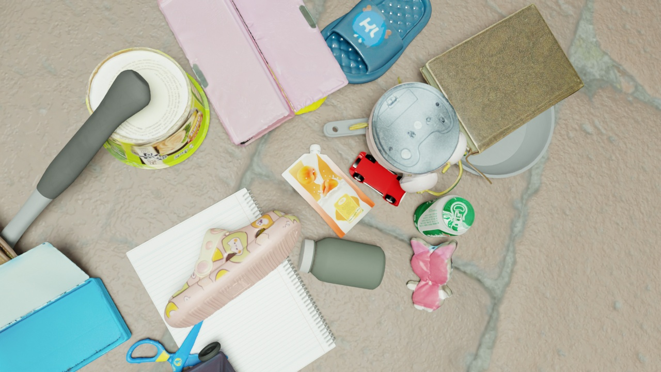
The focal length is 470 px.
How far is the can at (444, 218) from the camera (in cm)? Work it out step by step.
Endpoints: (413, 216), (474, 216)
Actual span ≈ 8.3 cm
Span in the image = 474 − 413 = 61 px
Depth = focal length × actual span / span in the image = 470 × 8.3 / 61 = 64.0 cm
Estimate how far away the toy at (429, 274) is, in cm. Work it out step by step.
Endpoints: (434, 245), (428, 311)
Actual span ≈ 9.2 cm
Span in the image = √((434 − 428)² + (311 − 245)²) = 66 px
Depth = focal length × actual span / span in the image = 470 × 9.2 / 66 = 65.5 cm
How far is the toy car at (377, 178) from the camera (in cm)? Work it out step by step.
Endpoints: (354, 160), (404, 195)
Actual span ≈ 8.6 cm
Span in the image = √((404 − 354)² + (195 − 160)²) = 61 px
Depth = focal length × actual span / span in the image = 470 × 8.6 / 61 = 66.3 cm
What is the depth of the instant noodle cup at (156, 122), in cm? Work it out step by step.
Endpoints: (87, 107), (209, 107)
Actual span ≈ 15.3 cm
Span in the image = 209 − 87 = 122 px
Depth = focal length × actual span / span in the image = 470 × 15.3 / 122 = 58.9 cm
